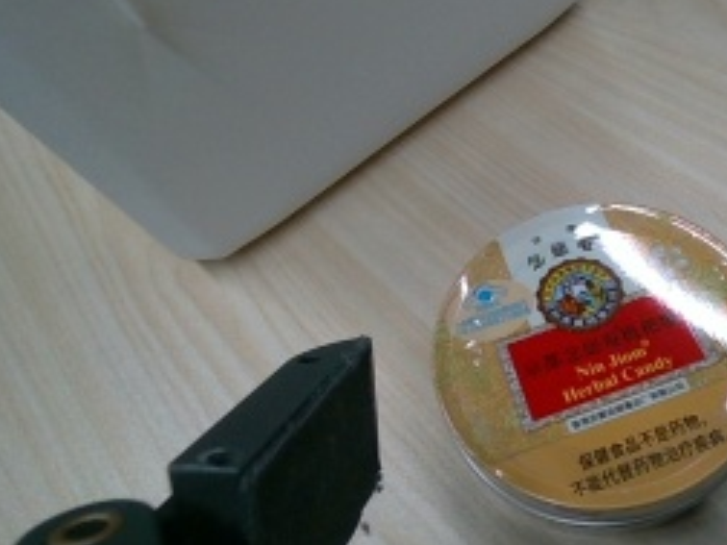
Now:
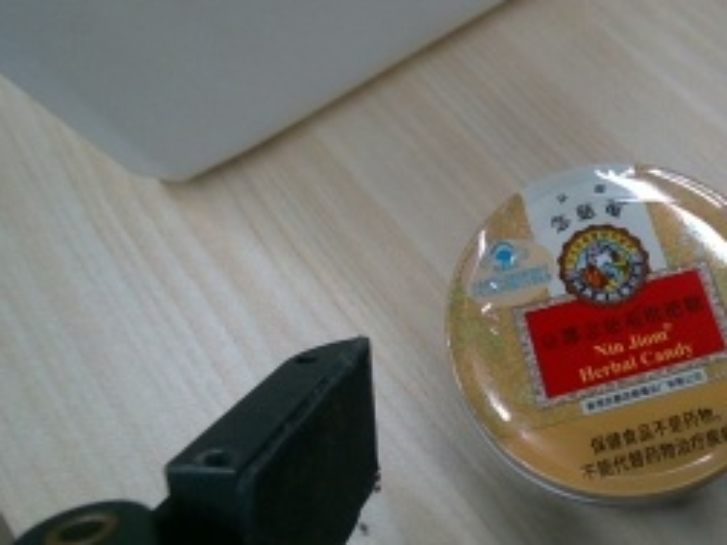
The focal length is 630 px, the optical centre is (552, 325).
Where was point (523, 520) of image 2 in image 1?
out of view
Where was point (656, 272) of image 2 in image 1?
[630, 295]
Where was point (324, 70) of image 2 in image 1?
[320, 161]
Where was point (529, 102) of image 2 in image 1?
[508, 172]
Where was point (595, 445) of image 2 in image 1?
[583, 462]
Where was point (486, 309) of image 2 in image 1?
[470, 345]
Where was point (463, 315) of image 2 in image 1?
[448, 352]
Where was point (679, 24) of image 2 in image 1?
[640, 93]
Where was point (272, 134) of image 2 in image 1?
[276, 223]
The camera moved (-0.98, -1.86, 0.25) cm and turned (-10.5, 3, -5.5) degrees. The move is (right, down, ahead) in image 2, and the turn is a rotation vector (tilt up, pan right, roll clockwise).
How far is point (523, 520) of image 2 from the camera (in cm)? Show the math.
Match in image 1: out of view, so can't triangulate
Estimated depth ≈ 13.7 cm
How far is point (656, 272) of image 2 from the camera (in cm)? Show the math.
Match in image 1: (630, 295)
Lens distortion: small
Corrected for the turn = (630, 295) rotated by (10.5, -3, 5.5) degrees = (606, 184)
Shift in y = 184 - 272 = -88 px
Pixels from centre = 184 - 325 = -141 px
Depth = (focal length · move down - pixels from centre · move ahead) / shift = (630 · (-1.86) - (-141) · 0.25) / (-88) = (-1171.8 - (-35.25)) / (-88) = -1136.55 / (-88) = 12.9 cm
